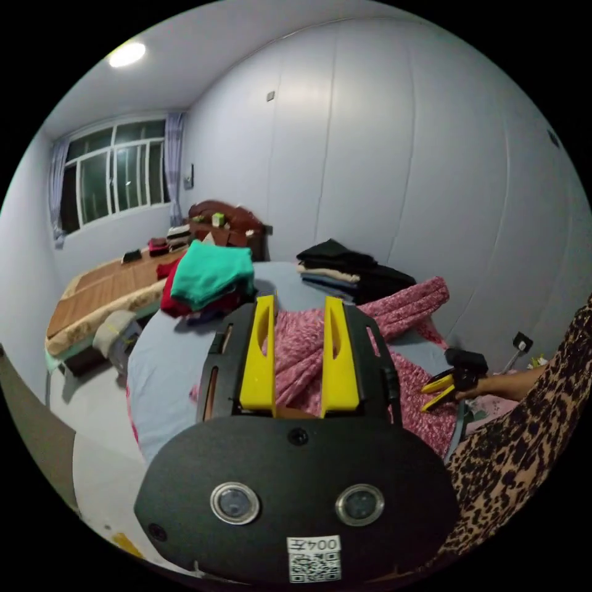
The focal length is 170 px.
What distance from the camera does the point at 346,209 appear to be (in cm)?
121.5

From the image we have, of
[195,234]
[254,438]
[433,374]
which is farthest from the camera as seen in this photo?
[195,234]

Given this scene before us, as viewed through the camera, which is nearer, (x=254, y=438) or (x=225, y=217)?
(x=254, y=438)

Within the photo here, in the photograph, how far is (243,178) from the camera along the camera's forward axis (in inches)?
69.33

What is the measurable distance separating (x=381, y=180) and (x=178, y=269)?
1.35 metres

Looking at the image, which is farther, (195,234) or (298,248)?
(195,234)

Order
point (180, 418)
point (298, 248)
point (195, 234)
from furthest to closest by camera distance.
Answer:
point (195, 234) > point (298, 248) > point (180, 418)

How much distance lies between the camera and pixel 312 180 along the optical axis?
1286 millimetres

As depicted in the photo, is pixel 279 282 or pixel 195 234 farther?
pixel 195 234

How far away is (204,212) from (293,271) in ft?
8.02

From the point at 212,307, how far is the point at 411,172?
1.41m

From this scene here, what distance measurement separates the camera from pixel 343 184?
3.749 ft

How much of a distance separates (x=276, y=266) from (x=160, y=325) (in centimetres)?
88.0

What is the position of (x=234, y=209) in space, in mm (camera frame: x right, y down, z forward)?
(-849, -1235, 2029)

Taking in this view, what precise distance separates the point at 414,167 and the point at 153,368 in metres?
1.71

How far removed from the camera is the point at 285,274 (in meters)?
1.18

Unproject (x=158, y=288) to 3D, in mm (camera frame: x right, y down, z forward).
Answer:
(-1414, -143, 1429)

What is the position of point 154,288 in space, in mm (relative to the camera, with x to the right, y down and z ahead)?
(-1454, -142, 1402)

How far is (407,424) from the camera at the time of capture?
1.245 ft

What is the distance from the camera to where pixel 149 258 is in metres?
2.03

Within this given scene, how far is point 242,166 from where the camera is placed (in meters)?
1.70

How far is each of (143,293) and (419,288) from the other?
2186mm

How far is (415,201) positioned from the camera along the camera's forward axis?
0.87 meters
